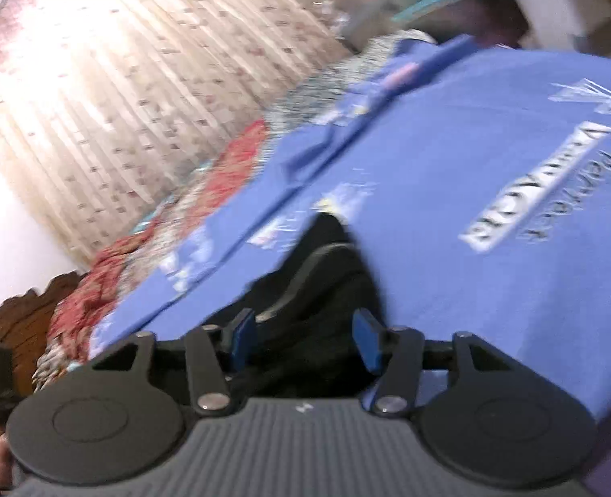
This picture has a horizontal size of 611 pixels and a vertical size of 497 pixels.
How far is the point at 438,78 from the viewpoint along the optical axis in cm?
43.8

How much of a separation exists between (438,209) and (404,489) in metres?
0.23

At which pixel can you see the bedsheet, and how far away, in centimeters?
[450, 227], 21.3 centimeters

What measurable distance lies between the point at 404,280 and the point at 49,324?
1628 millimetres

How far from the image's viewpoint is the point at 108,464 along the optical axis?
0.03 meters

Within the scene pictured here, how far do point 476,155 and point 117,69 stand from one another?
1.58 meters

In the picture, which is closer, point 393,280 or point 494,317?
point 494,317

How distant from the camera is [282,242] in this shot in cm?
44.8

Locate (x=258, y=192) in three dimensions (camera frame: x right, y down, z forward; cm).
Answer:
(-9.5, -11.5, 60.8)

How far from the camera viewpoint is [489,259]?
0.17m

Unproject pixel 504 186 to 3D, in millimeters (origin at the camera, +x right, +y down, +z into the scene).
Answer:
(156, -48, 196)

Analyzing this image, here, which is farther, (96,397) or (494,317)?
(494,317)

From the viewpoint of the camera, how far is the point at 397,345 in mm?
84

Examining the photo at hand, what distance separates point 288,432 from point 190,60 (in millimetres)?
1494

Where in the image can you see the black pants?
(325, 291)

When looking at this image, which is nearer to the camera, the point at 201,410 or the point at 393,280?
the point at 201,410

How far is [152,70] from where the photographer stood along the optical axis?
1111 millimetres

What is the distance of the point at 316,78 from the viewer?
820 mm

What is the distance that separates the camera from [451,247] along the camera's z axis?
0.660ft
